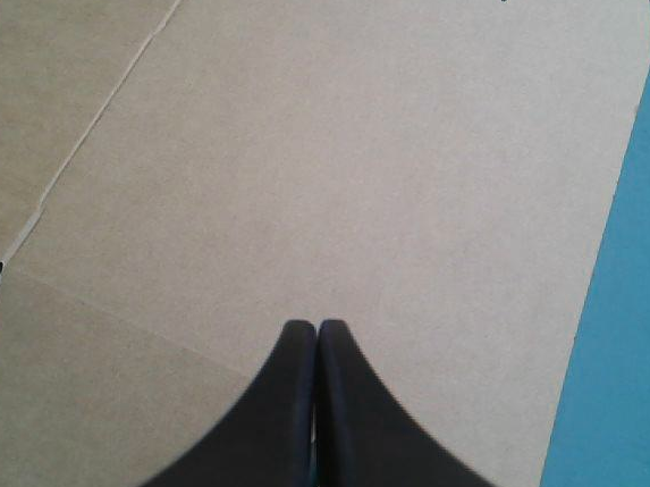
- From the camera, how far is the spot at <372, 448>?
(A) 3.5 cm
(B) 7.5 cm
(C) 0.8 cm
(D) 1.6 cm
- B
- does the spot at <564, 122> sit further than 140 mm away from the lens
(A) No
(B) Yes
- B
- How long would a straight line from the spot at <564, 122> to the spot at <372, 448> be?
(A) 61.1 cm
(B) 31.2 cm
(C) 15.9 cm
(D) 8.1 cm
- B
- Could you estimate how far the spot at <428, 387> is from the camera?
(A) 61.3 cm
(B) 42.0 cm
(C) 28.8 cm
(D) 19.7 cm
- C
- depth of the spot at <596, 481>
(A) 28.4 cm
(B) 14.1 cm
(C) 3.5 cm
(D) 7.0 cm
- A
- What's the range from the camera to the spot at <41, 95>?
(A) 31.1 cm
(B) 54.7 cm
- A
